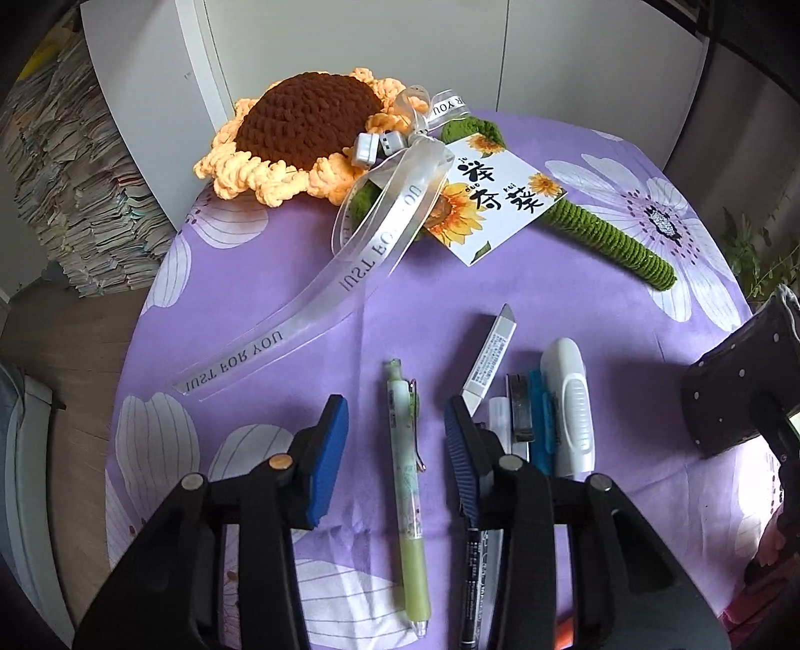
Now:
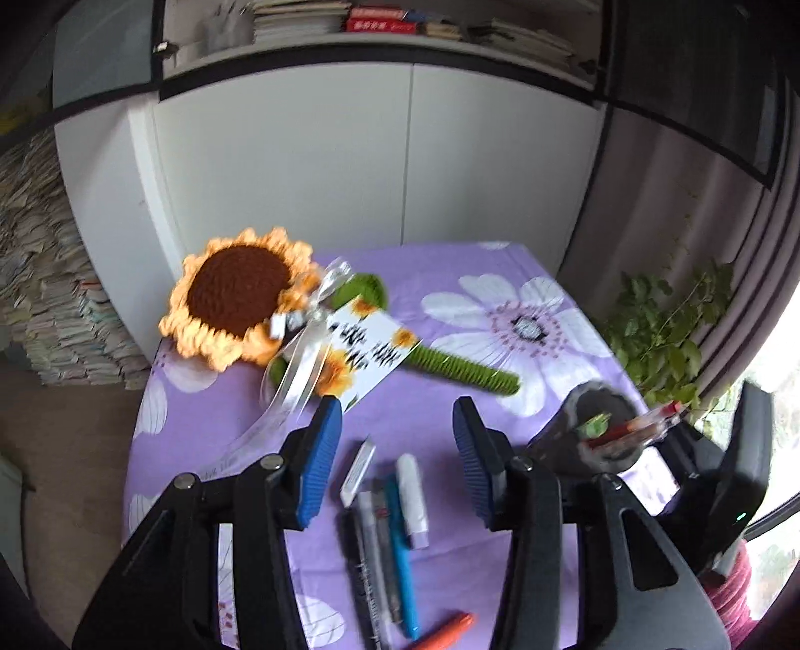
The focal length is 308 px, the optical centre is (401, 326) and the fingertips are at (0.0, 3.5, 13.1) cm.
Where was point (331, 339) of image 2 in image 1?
[446, 169]
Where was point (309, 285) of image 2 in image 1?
[414, 105]
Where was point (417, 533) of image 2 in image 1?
[580, 472]
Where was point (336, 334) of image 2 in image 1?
[452, 166]
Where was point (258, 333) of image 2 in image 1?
[334, 162]
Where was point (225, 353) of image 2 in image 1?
[282, 183]
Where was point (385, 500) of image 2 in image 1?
[528, 415]
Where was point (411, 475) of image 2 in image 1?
[575, 372]
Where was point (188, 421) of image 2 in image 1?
[217, 284]
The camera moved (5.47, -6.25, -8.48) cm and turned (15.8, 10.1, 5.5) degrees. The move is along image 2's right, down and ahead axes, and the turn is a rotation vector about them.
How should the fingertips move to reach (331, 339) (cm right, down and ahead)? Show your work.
Same point in image 1: (446, 169)
Lens distortion: too large to triangulate
Depth ≈ 28.3 cm
Right of the camera ≈ -6.6 cm
Down from the camera ≈ 1.2 cm
Offset = (right, down, depth) - fingertips = (-6.6, 1.2, 28.3) - (0.0, 3.5, 13.1) = (-6.6, -2.3, 15.2) cm
Would closing now pinch that exact spot? no
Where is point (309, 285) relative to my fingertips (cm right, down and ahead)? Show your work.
Same point in image 1: (414, 105)
Lens distortion: too large to triangulate
Depth ≈ 32.1 cm
Right of the camera ≈ -10.0 cm
Down from the camera ≈ -4.4 cm
Offset = (right, down, depth) - fingertips = (-10.0, -4.4, 32.1) - (0.0, 3.5, 13.1) = (-10.0, -7.9, 19.0) cm
Would closing now pinch that exact spot? no
